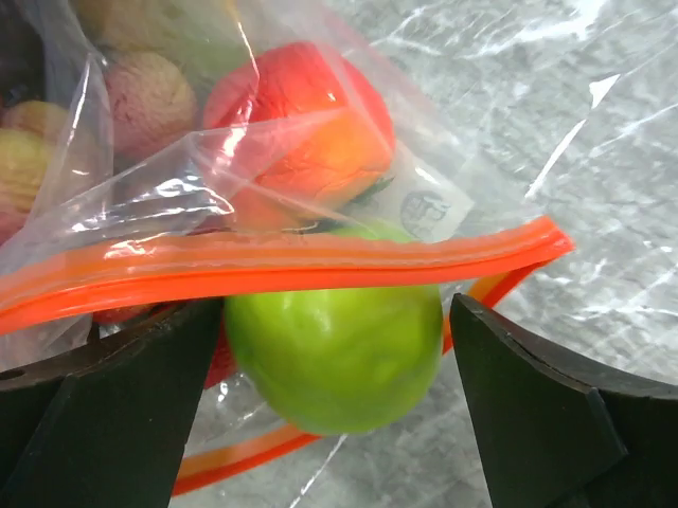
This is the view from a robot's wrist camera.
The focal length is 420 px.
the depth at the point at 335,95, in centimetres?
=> 15.5 cm from the camera.
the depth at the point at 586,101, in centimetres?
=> 23.0 cm from the camera.
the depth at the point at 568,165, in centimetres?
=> 22.4 cm from the camera.
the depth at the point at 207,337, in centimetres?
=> 13.7 cm from the camera.
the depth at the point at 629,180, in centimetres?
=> 22.7 cm from the camera.
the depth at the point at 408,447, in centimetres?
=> 19.5 cm from the camera.
